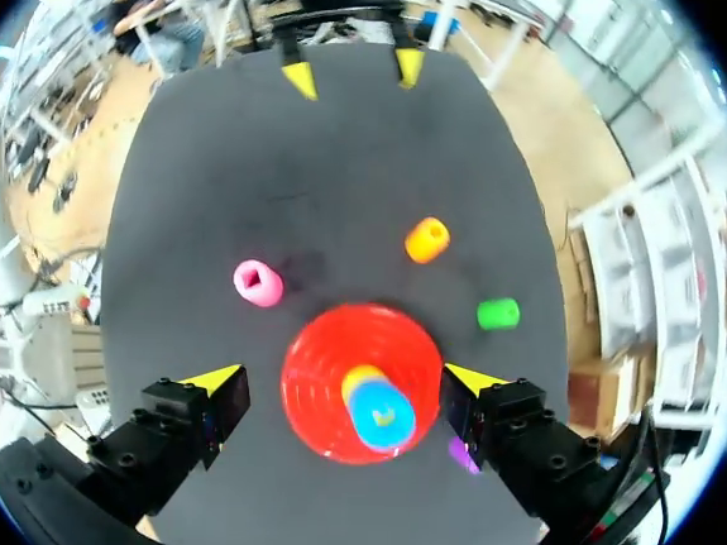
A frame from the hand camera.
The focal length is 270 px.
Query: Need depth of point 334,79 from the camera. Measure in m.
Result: It's 0.35 metres away.
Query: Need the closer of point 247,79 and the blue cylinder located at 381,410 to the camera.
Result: The blue cylinder located at 381,410.
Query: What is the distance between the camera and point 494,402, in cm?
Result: That's 7 centimetres.
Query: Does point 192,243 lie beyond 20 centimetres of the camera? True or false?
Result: True
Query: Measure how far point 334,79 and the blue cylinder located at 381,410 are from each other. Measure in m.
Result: Close to 0.45 metres.
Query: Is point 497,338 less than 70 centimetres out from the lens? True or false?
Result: True
